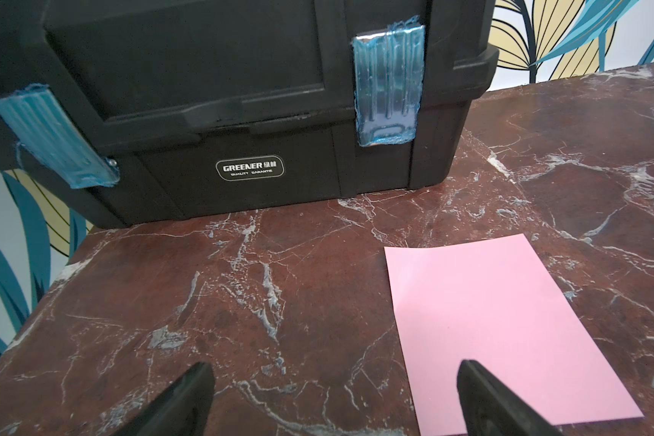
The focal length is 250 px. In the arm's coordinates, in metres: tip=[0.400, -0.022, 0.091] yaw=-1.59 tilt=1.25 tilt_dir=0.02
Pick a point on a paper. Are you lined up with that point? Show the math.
Paper: at (480, 304)
Where the gripper would land if it went straight down: (347, 416)
Offset right in the image ≈ 0.100 m
Offset up in the image ≈ 0.061 m
Image right, in the arm's axes = (cos(yaw), sin(yaw)) = (cos(-1.59), sin(-1.59)) = (-0.019, -1.000)
Image up, in the arm's axes = (-sin(yaw), cos(yaw)) = (1.000, -0.019)
Move = offset right × image right + offset up × image up = 0.100 × (-0.019, -1.000) + 0.061 × (1.000, -0.019) = (0.059, -0.101) m
Goal = tip + move = (0.400, -0.022) + (0.059, -0.101) = (0.459, -0.123) m
Length of the move = √(0.059² + (-0.101)²) = 0.117 m
Lined up (within 0.02 m)? 0.117 ≥ 0.02, so no
